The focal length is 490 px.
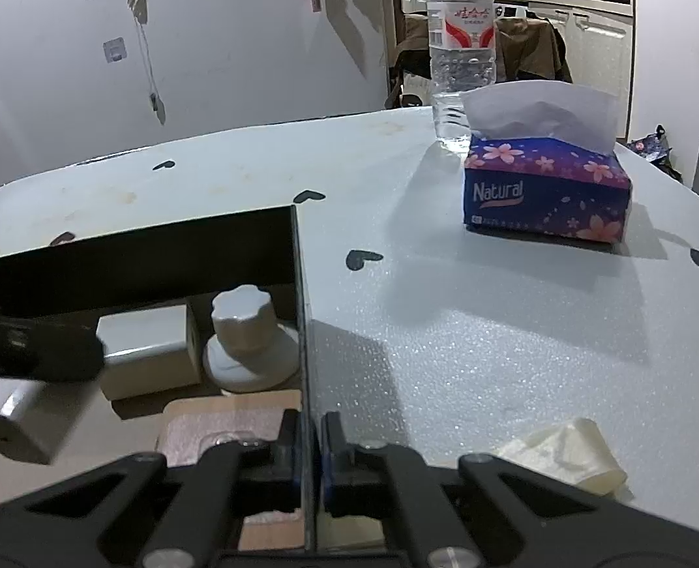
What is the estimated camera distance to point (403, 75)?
3.619ft

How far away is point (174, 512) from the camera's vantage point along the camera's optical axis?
6.3 centimetres

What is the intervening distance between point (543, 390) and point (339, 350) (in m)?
0.102

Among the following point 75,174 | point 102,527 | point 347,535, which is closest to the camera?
point 102,527

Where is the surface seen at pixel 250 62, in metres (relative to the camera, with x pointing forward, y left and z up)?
(1.064, 0.229, 0.535)

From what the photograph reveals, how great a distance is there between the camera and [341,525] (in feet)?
0.466

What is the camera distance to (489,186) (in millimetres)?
309

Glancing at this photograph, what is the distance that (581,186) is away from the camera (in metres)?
0.286

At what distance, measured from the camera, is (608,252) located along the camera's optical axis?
11.80 inches

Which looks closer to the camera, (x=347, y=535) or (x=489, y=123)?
(x=347, y=535)

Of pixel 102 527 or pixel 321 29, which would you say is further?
pixel 321 29

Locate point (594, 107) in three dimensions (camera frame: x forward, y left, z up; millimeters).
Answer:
(293, -173, 124)

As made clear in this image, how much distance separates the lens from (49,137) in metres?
1.060

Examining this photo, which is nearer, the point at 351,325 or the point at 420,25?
the point at 351,325

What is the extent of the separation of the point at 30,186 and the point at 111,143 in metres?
0.631

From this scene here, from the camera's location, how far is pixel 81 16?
916mm

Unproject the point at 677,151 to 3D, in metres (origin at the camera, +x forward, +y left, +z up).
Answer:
(1.367, -1.153, 0.468)

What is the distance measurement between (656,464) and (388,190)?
11.76 inches

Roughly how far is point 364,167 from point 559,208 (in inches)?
8.12

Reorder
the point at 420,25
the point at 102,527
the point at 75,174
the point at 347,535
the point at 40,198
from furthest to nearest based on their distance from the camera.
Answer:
the point at 420,25 > the point at 75,174 > the point at 40,198 > the point at 347,535 > the point at 102,527

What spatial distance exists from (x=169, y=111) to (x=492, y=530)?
47.98 inches

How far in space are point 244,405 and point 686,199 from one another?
41.6cm

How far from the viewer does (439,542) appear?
58 mm
